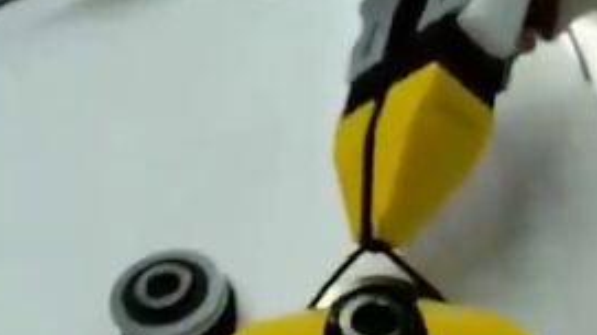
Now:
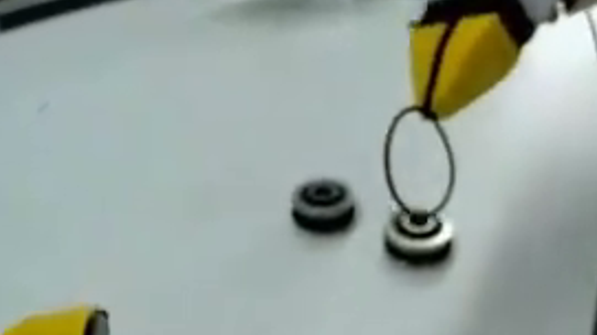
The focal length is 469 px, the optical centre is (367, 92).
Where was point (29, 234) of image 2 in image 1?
out of view
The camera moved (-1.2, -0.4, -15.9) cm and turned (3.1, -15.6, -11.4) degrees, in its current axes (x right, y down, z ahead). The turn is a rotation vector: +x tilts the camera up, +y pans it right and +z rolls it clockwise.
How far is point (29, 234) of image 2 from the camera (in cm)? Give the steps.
In image 1: out of view, so can't triangulate
Depth ≈ 26.0 cm
